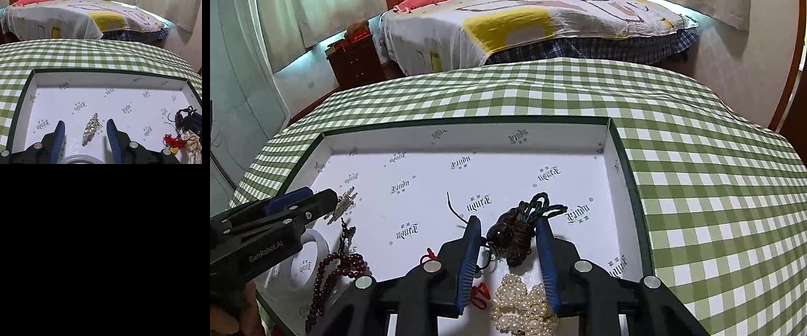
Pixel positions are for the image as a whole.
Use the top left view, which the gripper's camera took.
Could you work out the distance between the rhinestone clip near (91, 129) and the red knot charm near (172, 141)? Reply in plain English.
Straight line: 126 mm.
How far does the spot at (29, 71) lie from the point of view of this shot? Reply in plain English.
Roughly 204 mm.
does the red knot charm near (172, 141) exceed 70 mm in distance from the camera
yep
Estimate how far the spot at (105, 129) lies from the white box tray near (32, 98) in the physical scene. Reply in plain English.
That's roughly 116 mm.
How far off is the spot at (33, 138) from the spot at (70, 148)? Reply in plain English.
Roughly 49 mm.
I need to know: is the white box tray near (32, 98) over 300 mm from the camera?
nope
